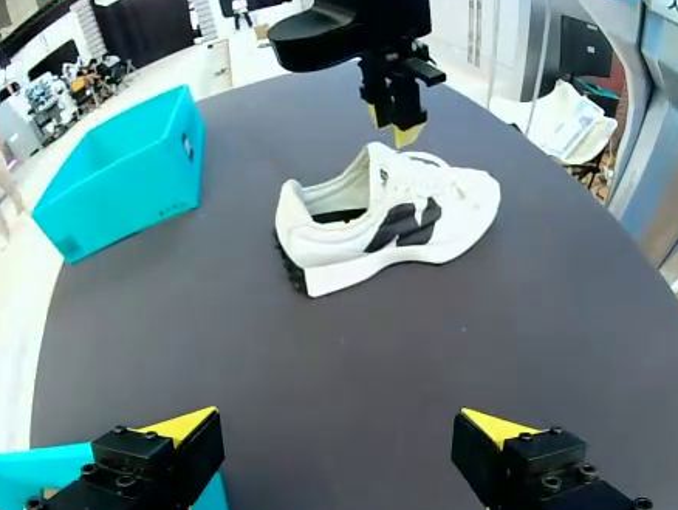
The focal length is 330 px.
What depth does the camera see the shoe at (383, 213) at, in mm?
310 millimetres
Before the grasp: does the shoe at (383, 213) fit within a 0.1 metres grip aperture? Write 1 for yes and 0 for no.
0
